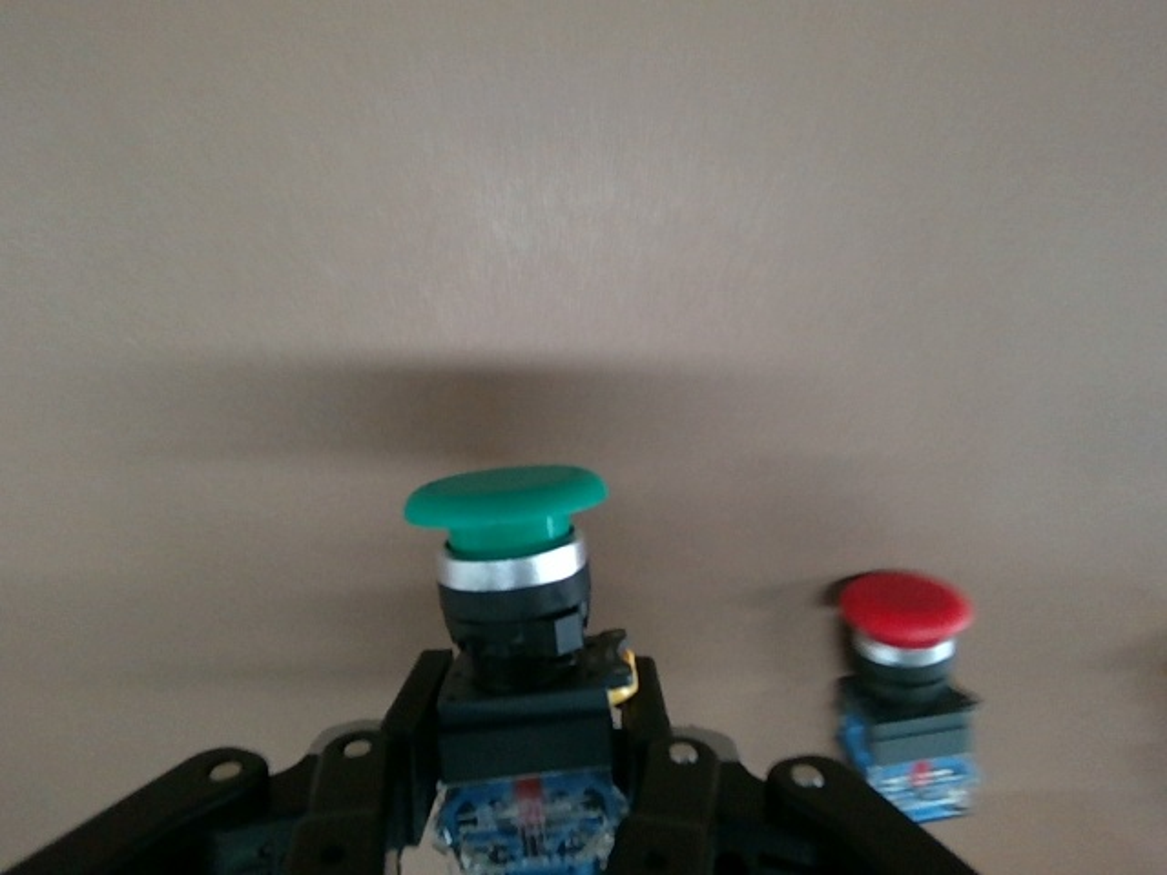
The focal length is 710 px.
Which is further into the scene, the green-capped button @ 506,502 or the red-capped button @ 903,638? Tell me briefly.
The red-capped button, by depth.
